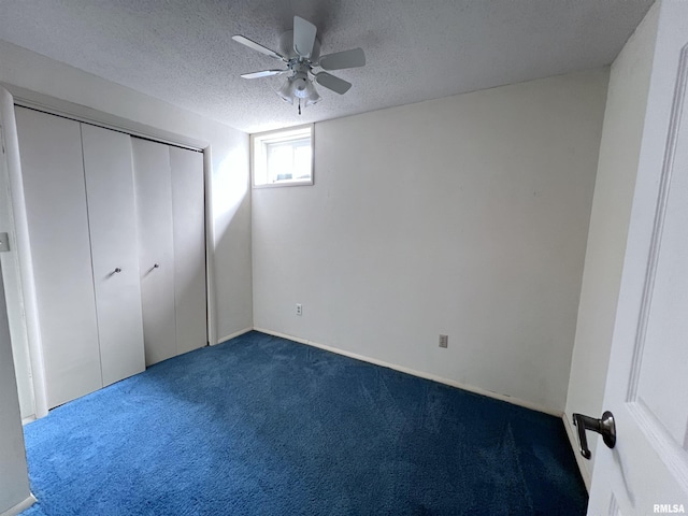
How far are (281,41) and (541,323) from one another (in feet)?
8.26

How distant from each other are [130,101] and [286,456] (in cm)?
286

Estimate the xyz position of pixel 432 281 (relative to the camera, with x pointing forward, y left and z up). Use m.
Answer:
(2.49, -0.77, -0.20)

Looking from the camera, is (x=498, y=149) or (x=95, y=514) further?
(x=498, y=149)

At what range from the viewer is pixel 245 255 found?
3.49 metres

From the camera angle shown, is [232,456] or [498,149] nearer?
[232,456]

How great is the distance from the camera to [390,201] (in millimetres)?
2621

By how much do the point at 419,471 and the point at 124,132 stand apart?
10.5ft

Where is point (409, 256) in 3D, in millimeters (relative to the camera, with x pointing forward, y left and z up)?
(2576, -583, 14)

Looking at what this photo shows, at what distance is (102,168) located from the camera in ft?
7.28

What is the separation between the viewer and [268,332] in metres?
3.53

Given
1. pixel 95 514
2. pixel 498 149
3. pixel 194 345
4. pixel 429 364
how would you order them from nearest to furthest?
1. pixel 95 514
2. pixel 498 149
3. pixel 429 364
4. pixel 194 345

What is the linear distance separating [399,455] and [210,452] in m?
1.13

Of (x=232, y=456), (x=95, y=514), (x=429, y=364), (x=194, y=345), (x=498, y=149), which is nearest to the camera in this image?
(x=95, y=514)

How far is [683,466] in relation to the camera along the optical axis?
411 mm

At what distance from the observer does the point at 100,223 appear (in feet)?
7.34

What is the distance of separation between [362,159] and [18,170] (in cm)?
243

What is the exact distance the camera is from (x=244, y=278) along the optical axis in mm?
3506

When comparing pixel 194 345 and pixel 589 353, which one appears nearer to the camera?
pixel 589 353

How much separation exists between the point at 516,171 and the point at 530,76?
62cm

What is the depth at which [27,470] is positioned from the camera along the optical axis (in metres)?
1.39

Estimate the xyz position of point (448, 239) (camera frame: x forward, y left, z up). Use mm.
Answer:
(2389, -872, 156)

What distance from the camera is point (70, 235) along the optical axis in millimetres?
2082
